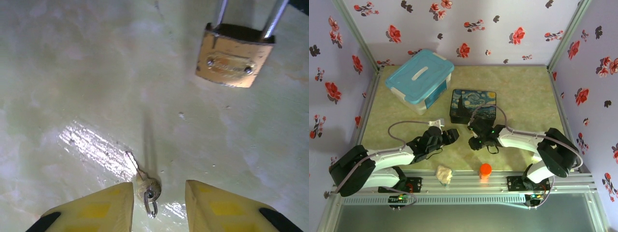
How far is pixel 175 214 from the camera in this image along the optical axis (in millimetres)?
115

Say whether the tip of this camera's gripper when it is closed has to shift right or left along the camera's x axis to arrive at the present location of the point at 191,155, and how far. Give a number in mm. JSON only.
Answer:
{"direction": "right", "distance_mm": 19}

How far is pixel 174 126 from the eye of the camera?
0.112 m

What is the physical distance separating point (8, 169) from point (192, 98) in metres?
0.138

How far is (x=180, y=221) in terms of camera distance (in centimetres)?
11.4

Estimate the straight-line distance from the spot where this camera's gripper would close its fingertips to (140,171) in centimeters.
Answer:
2.7

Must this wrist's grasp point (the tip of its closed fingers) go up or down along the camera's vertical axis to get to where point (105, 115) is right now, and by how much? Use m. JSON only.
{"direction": "up", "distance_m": 0.037}

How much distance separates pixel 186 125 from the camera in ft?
0.363

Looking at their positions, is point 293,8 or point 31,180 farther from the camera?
point 31,180

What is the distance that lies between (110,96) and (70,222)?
0.245 feet

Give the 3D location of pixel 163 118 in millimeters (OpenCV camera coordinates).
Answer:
(5, 1, 113)

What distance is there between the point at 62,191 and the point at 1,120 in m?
0.068

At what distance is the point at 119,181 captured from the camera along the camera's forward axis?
12.0 centimetres

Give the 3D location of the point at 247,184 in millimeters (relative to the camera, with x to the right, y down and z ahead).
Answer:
(52, 39, 106)

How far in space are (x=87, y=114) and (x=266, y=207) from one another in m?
0.105

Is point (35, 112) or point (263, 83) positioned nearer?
point (263, 83)

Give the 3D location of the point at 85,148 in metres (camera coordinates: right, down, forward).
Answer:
(-0.046, 0.021, 0.123)

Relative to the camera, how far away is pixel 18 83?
0.424ft

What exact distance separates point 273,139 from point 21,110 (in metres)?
0.162

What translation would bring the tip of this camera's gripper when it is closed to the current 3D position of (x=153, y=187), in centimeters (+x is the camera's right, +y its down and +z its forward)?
(-0.3, 0.7, 2.3)

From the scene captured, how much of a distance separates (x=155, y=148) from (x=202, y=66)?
0.179 ft

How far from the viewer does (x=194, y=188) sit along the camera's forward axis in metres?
0.080

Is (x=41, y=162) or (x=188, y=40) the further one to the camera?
(x=41, y=162)

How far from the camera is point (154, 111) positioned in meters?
0.113

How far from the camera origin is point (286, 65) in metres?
0.100
